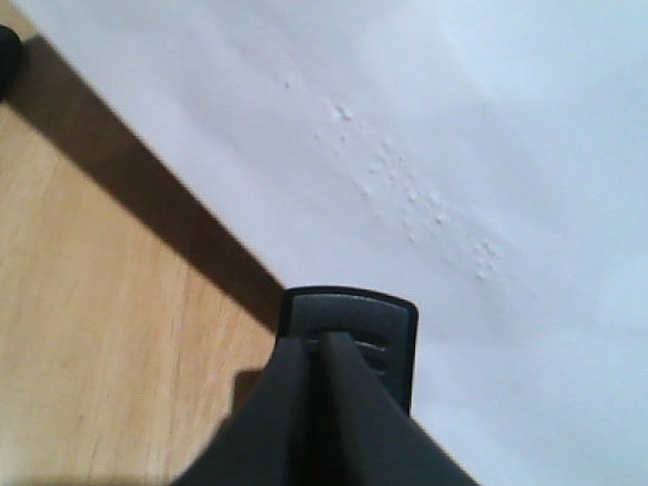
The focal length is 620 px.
Given point (325, 79) and point (212, 286), return the one farther from the camera.

point (212, 286)

Depth comparison between point (324, 438) and point (580, 259): which is farther?

point (580, 259)

Answer this for the image: point (317, 336) closer to the camera than point (623, 58)? (yes/no)

yes

From point (623, 58), how far is point (121, 457)?

19.4 cm

How far off is point (121, 457) from whoever took this picture?

19.7 cm

